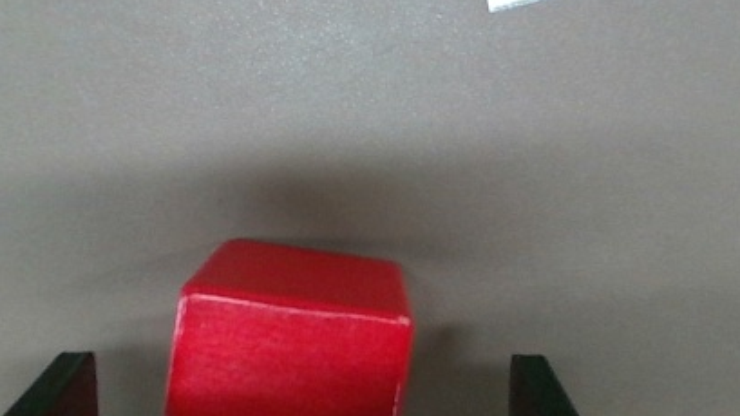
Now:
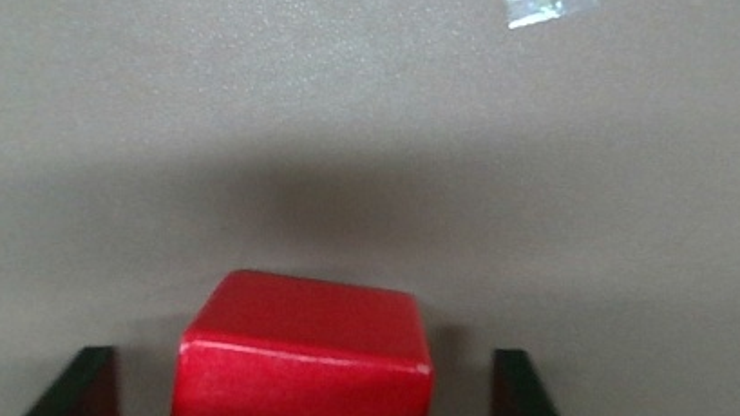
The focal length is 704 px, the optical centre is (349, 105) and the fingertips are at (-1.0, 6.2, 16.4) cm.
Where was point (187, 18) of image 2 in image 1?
[186, 2]
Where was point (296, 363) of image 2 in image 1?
[285, 315]
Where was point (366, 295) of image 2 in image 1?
[356, 261]
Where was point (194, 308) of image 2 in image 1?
[191, 276]
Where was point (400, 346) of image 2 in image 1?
[384, 300]
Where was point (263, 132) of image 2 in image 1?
[257, 111]
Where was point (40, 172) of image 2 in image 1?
[46, 147]
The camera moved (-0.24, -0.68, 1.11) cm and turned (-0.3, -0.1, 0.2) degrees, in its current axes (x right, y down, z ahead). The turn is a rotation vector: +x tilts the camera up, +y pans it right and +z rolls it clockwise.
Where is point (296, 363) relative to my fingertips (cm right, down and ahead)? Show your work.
Same point in image 1: (285, 315)
Lens distortion: small
Without the rotation = (285, 315) rotated by (0.3, 0.1, -0.2) degrees = (287, 311)
Parallax in y = 311 − 363 = -52 px
Pixels from centre = 311 − 105 = 206 px
Depth = (focal length × move down − pixels from centre × move ahead) ÷ parallax = (704 × (-0.68) − 206 × 1.11) ÷ (-52) = (-478.72 − 228.66) ÷ (-52) = -707.38 ÷ (-52) = 13.6 cm
Right of the camera = (x − centre x) × depth ÷ focal length = (296 − 349) × 13.6 ÷ 704 = -1.0 cm
Down from the camera = (y − centre y) × depth ÷ focal length = (363 − 105) × 13.6 ÷ 704 = 5.0 cm
From the fingertips = (right, down, depth) − fingertips = (-1.0, 5.0, 13.6) − (-1.0, 6.2, 16.4) = (0.0, -1.2, -2.8) cm
Between the fingers? maybe
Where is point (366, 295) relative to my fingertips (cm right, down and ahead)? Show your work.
Same point in image 1: (356, 261)
Lens distortion: small
Without the rotation = (356, 261) rotated by (0.3, 0.1, -0.2) degrees = (358, 257)
Parallax in y = 257 − 295 = -38 px
Pixels from centre = 257 − 105 = 152 px
Depth = (focal length × move down − pixels from centre × move ahead) ÷ parallax = (704 × (-0.68) − 152 × 1.11) ÷ (-38) = (-478.72 − 168.72) ÷ (-38) = -647.44 ÷ (-38) = 17.0 cm
Right of the camera = (x − centre x) × depth ÷ focal length = (366 − 349) × 17.0 ÷ 704 = 0.4 cm
Down from the camera = (y − centre y) × depth ÷ focal length = (295 − 105) × 17.0 ÷ 704 = 4.6 cm
From the fingertips = (right, down, depth) − fingertips = (0.4, 4.6, 17.0) − (-1.0, 6.2, 16.4) = (1.4, -1.6, 0.6) cm
Between the fingers? maybe
